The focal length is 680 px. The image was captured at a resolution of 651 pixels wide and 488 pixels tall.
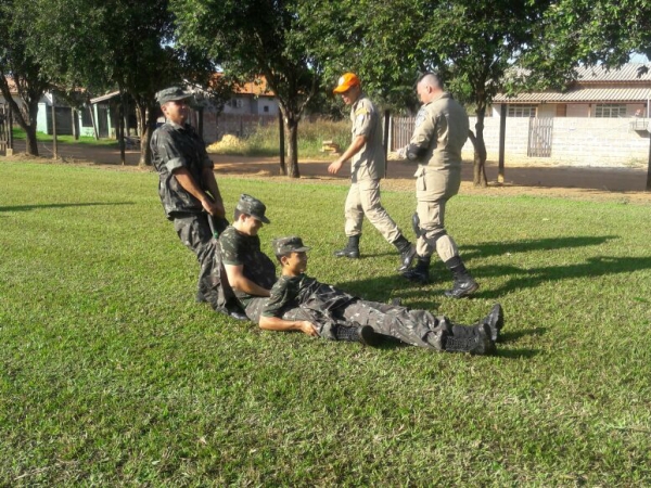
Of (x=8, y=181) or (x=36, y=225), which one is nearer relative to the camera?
(x=36, y=225)

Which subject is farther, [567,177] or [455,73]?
[567,177]

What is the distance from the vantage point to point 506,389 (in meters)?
3.72

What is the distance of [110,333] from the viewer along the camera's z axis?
4.66m

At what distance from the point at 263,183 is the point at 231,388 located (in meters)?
14.0

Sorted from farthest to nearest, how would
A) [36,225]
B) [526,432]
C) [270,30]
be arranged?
[270,30]
[36,225]
[526,432]

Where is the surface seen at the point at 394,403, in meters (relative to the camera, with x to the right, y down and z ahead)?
(0.36, 0.84, 3.56)

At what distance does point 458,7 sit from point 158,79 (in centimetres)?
1083

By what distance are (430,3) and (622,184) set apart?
8.39 metres

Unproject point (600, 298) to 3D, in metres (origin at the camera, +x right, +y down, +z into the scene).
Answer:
(2.28, 0.45, 5.64)

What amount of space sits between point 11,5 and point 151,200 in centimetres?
1383

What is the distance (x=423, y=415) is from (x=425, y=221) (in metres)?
2.77

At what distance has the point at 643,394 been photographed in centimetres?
369

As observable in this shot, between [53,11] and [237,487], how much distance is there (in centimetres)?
1887

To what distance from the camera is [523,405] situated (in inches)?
139

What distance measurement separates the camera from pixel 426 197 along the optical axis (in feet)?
19.5

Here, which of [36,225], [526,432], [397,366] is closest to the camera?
[526,432]

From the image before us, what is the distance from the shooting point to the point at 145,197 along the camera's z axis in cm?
1296

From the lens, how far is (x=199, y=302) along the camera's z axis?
5430 mm

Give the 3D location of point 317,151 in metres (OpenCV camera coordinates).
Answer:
(-0.40, -4.53, 33.31)

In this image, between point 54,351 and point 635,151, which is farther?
point 635,151

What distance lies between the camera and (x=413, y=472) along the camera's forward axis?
9.53 feet

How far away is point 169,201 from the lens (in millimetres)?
5285
